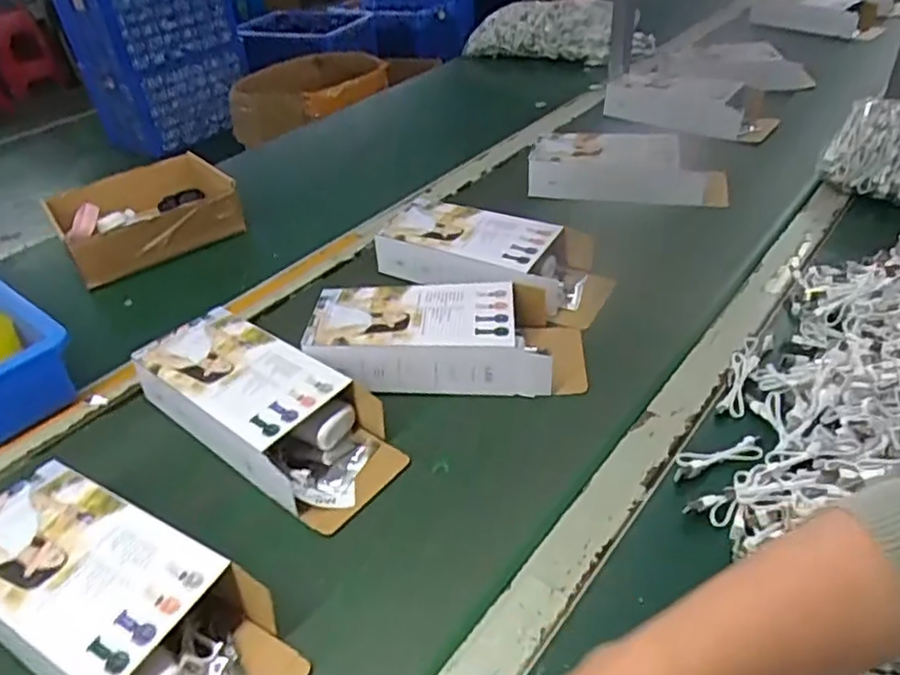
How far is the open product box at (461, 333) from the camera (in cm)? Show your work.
Opposite edges: (301, 338), (582, 338)
Real span ≈ 26.6 cm
Span in pixels = 582 − 301 = 281 px
Focal length ≈ 660 px
Depth = focal length × real span / span in pixels = 660 × 26.6 / 281 = 62.5 cm
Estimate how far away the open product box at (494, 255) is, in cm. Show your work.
Opposite edges: (374, 242), (612, 289)
Real span ≈ 26.6 cm
Span in pixels = √((612 − 374)² + (289 − 242)²) = 243 px
Depth = focal length × real span / span in pixels = 660 × 26.6 / 243 = 72.2 cm
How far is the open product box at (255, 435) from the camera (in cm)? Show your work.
Opposite edges: (174, 331), (379, 492)
Real span ≈ 22.7 cm
Span in pixels = √((379 − 174)² + (492 − 331)²) = 261 px
Depth = focal length × real span / span in pixels = 660 × 22.7 / 261 = 57.4 cm
